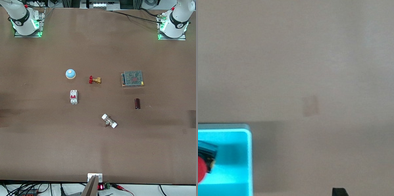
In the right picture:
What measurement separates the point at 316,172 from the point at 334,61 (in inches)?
6.64

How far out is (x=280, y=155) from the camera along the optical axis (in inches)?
14.99

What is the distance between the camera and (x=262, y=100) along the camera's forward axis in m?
0.369

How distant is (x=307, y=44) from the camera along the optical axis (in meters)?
0.369

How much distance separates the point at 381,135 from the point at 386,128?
0.041ft

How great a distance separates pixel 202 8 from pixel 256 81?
12.6cm

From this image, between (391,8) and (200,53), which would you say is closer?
(200,53)

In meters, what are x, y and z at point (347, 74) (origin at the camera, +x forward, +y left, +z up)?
(0.380, -0.075, 0.034)

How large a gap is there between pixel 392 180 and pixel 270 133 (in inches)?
8.04

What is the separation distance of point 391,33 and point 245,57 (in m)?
0.214

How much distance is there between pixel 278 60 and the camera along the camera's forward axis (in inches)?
14.42

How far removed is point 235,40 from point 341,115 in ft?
0.622

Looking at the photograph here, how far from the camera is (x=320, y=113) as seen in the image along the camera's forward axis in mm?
382

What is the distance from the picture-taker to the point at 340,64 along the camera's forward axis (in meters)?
0.378

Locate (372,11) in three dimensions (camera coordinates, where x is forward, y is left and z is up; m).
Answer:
(0.375, -0.109, 0.124)

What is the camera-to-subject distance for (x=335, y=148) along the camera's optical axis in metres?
0.390

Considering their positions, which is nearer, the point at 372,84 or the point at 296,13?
the point at 296,13

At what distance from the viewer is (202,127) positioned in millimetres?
320

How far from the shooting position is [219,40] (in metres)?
0.354

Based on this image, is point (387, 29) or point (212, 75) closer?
point (212, 75)

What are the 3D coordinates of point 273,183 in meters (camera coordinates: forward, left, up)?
(0.384, 0.035, -0.130)
